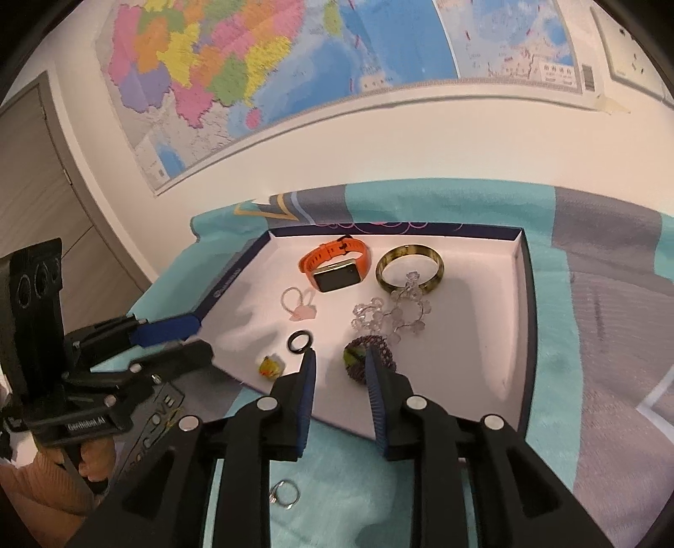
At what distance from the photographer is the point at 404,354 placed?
0.174m

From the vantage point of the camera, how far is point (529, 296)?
0.464 feet

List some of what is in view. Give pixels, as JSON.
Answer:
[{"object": "purple beaded bracelet", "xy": [359, 358]}]

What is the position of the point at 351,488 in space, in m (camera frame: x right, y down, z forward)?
(0.008, 0.116, 0.120)

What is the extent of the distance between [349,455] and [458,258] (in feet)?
0.605

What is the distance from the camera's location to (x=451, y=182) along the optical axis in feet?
0.813

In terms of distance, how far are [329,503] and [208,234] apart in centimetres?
55.9

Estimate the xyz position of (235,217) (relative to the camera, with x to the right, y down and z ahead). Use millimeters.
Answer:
(-196, -141, 449)

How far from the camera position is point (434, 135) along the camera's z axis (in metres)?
0.226

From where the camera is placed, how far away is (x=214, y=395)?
0.660 ft

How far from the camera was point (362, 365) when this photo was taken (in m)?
0.168

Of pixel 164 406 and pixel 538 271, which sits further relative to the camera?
pixel 164 406

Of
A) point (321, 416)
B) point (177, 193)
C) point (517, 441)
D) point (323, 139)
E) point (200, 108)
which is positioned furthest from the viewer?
point (177, 193)

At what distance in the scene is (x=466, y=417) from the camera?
128 millimetres

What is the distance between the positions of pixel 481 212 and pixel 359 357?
0.203 metres

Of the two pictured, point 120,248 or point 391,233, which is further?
point 120,248

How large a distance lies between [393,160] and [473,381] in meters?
0.249

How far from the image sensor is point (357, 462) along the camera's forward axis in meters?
0.131
